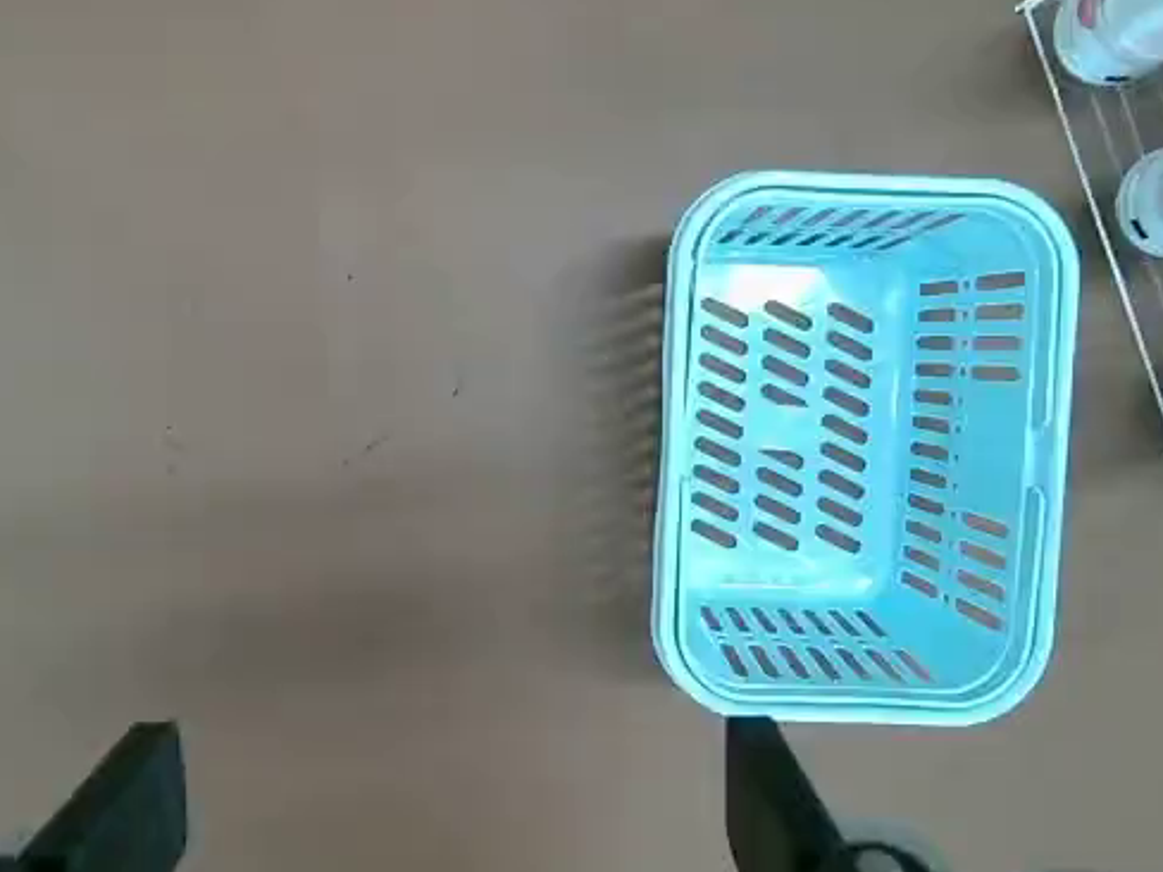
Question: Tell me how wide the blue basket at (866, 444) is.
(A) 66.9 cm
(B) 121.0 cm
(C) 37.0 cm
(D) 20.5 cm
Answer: (D) 20.5 cm

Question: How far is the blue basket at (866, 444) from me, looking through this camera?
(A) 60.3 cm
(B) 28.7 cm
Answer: (A) 60.3 cm

